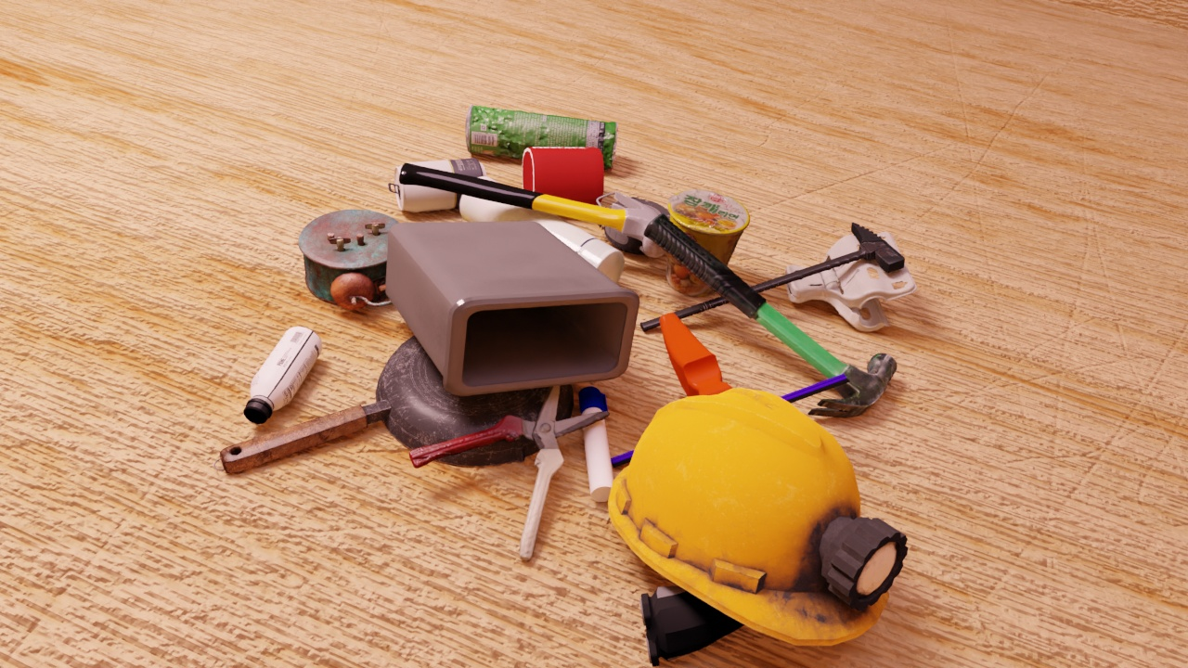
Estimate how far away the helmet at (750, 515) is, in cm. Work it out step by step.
Edges: (637, 442), (886, 596)
Real span parallel to the image plane: about 24.2 cm
Apparent span = sqrt((886 - 637)^2 + (596 - 442)^2) = 293 px
Focal length: about 850 px
Distance from the camera = focal length * real span / apparent span = 850 * 24.2 / 293 = 70.2 cm
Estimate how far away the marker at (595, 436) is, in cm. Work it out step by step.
Edges: (590, 385), (603, 502)
Real span parallel to the image plane: about 11.5 cm
Apparent span = sqrt((603 - 590)^2 + (502 - 385)^2) = 118 px
Distance from the camera = focal length * real span / apparent span = 850 * 11.5 / 118 = 82.8 cm
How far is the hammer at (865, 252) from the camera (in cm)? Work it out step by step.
Edges: (640, 323), (904, 258)
Real span parallel to the image plane: about 32.7 cm
Apparent span = sqrt((904 - 640)^2 + (323 - 258)^2) = 272 px
Distance from the camera = focal length * real span / apparent span = 850 * 32.7 / 272 = 102.2 cm
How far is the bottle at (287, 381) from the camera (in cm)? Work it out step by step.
Edges: (313, 331), (249, 421)
Real span parallel to the image plane: about 10.8 cm
Apparent span = sqrt((313 - 249)^2 + (421 - 331)^2) = 110 px
Distance from the camera = focal length * real span / apparent span = 850 * 10.8 / 110 = 83.5 cm
